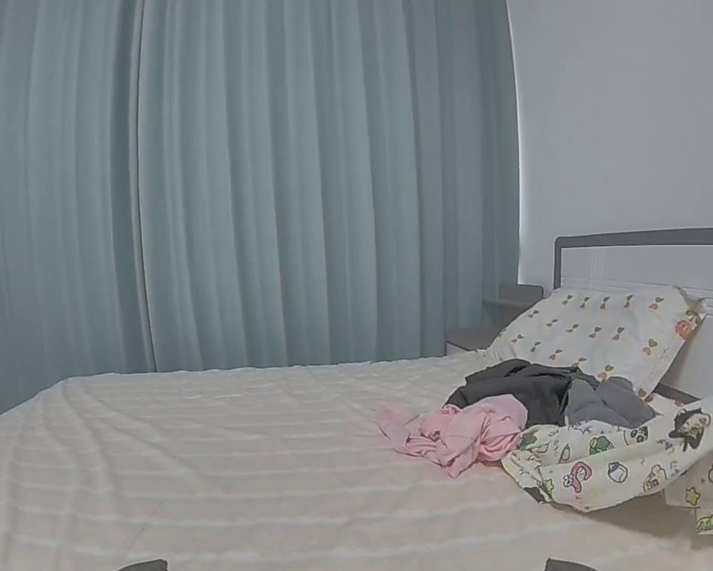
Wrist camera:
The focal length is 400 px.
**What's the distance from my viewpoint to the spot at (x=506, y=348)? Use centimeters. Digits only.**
128.5

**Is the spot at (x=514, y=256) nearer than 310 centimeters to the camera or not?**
yes

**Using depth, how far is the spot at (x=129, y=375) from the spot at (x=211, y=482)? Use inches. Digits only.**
37.2

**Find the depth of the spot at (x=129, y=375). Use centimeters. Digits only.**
133.9

